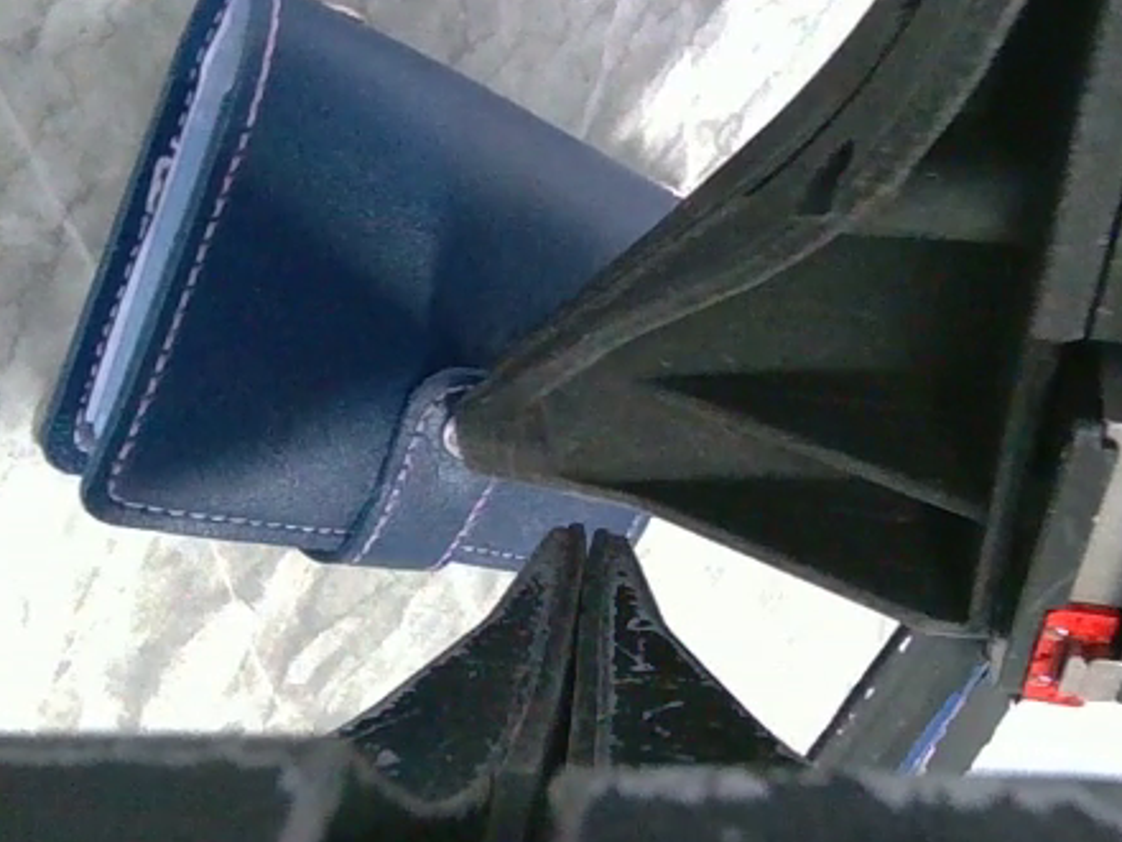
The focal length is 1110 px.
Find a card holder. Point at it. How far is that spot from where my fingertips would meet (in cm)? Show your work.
Where the fingertips would meet: at (592, 552), depth ≈ 14.9 cm
Card holder: at (365, 223), depth ≈ 15.2 cm
Forward = object depth − fingertip depth = 15.2 − 14.9 = 0.3 cm
Right of the fingertips ≈ -3.1 cm
Down from the fingertips ≈ -4.5 cm
Straight-line distance = √(forward² + right² + down²) = √(0.3² + (-3.1)² + (-4.5)²) = 5.5 cm
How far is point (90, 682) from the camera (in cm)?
17.3
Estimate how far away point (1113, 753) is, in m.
0.621
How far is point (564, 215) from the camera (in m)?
0.180
